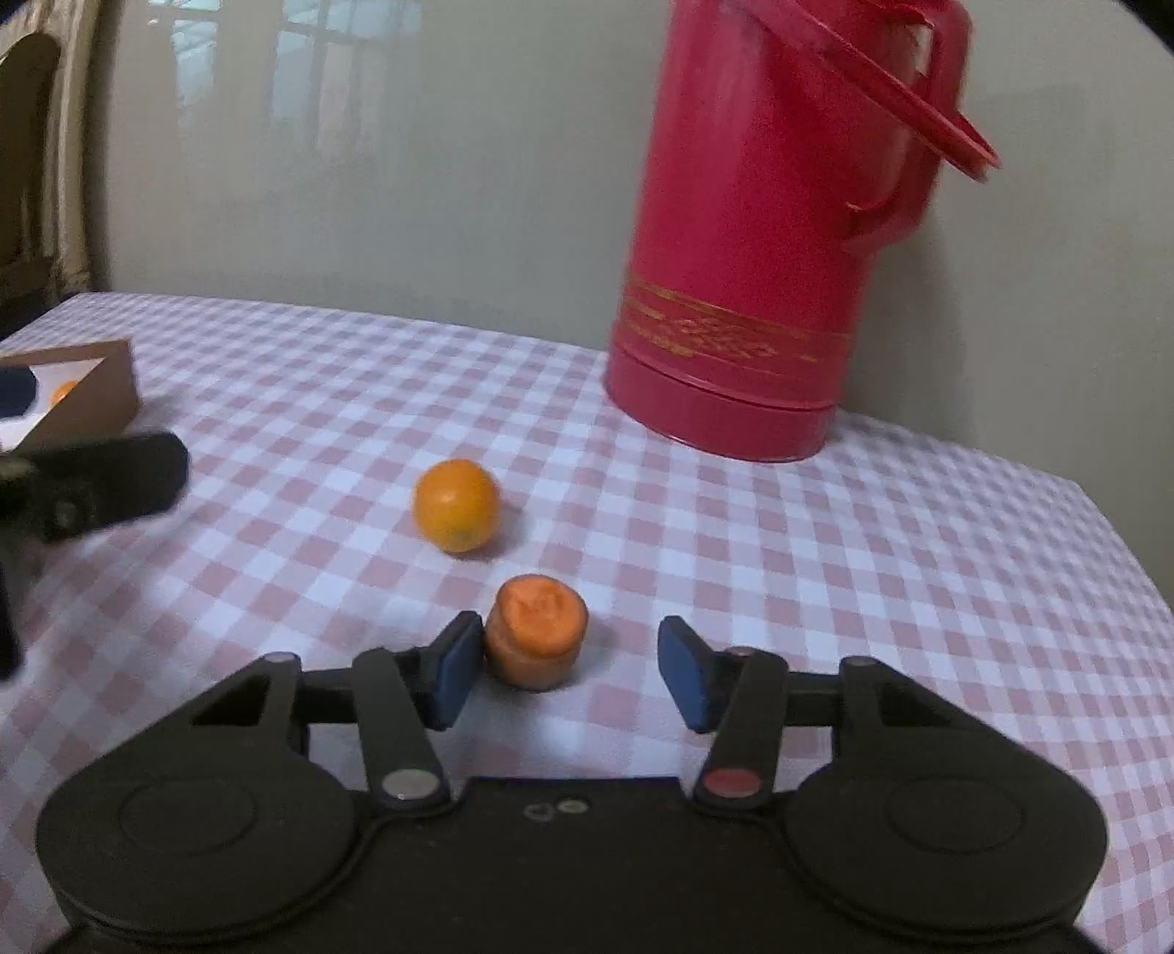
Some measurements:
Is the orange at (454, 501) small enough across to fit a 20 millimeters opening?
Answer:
no
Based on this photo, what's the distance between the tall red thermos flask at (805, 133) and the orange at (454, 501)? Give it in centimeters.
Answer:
22.8 centimeters
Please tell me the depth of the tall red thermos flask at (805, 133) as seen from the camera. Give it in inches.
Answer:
7.8 inches
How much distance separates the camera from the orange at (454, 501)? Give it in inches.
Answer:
7.5 inches
